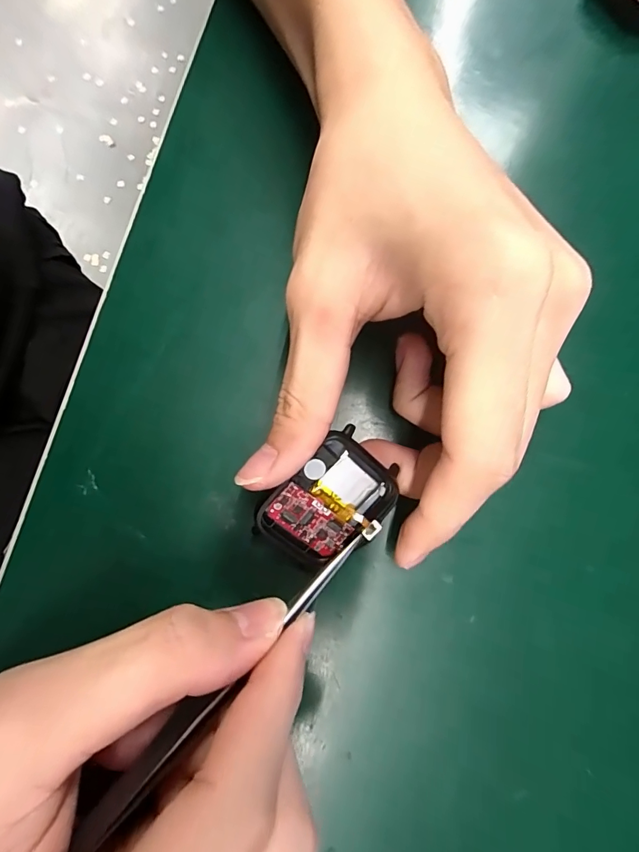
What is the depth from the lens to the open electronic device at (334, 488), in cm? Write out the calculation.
Edges: (354, 426), (254, 531)
Physical size across the line of sight ≈ 5.0 cm
Size in pixels = √((354 - 254)² + (531 - 426)²) = 145 px
Focal length ≈ 410 px
Distance = focal length · physical size / size in pixels = 410 · 5.0 / 145 = 14.1 cm
